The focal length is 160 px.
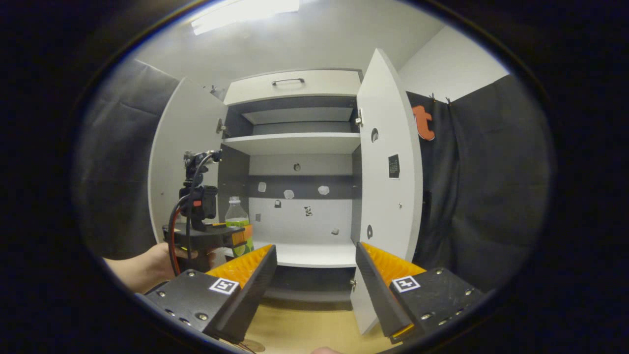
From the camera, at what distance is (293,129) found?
0.74m

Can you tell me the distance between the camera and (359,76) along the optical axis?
455mm

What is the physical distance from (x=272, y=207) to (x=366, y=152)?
54.5cm

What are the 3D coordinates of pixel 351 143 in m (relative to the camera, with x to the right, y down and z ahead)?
(0.127, -0.148, 0.525)

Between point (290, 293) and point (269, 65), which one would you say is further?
point (269, 65)

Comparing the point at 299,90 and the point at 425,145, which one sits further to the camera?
the point at 425,145

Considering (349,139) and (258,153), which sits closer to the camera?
(349,139)

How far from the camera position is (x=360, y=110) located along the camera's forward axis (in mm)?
420

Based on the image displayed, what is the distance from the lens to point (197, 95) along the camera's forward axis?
28.6 cm

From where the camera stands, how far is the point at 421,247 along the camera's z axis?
80.0 cm

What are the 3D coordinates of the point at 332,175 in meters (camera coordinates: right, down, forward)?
(0.082, -0.026, 0.729)

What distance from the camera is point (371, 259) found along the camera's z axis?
10.7 cm

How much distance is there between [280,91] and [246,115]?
229mm

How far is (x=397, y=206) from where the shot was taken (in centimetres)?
22.0

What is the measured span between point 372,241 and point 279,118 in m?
0.67

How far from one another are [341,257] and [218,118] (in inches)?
27.98

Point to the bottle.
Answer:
(237, 223)

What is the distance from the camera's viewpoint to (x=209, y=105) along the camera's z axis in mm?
353
